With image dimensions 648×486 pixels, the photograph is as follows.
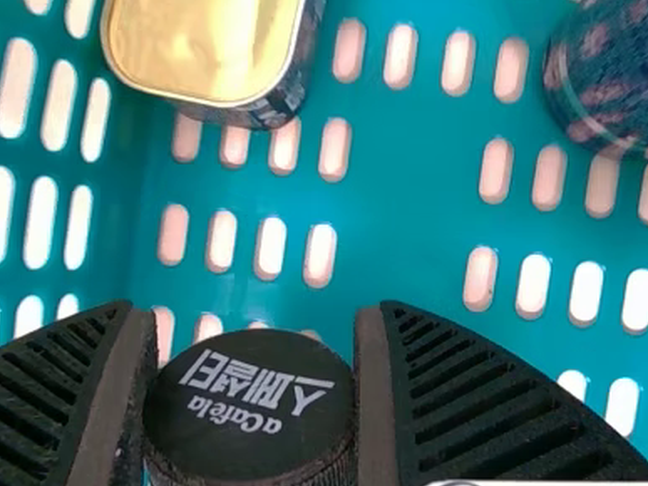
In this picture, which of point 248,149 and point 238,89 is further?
point 248,149

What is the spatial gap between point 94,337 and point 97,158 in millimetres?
108

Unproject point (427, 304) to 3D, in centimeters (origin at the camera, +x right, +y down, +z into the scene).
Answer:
(3.6, 2.1, 22.6)

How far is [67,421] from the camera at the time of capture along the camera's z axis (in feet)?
0.294

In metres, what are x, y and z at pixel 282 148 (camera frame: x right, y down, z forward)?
(-0.015, -0.033, 0.229)

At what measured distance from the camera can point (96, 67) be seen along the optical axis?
197 millimetres

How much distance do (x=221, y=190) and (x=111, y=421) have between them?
0.147 m

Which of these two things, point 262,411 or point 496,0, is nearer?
point 262,411

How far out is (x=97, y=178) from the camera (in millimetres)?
205

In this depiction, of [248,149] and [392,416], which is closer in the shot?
[392,416]

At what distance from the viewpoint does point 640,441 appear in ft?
0.729

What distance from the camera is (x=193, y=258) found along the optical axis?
23.1cm

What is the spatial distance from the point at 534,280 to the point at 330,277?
70mm

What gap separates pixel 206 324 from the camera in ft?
0.756

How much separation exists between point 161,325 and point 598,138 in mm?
158

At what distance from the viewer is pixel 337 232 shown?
228mm

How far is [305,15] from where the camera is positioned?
0.188m

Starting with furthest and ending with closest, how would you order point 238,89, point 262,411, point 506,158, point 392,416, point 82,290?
point 506,158, point 82,290, point 238,89, point 262,411, point 392,416

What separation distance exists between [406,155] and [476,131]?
2.5 cm

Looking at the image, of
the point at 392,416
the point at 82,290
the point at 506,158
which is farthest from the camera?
the point at 506,158

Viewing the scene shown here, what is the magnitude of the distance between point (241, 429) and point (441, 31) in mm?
166

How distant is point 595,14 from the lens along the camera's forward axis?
0.176 m

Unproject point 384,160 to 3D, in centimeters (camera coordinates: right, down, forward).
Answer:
(2.1, -2.8, 22.8)
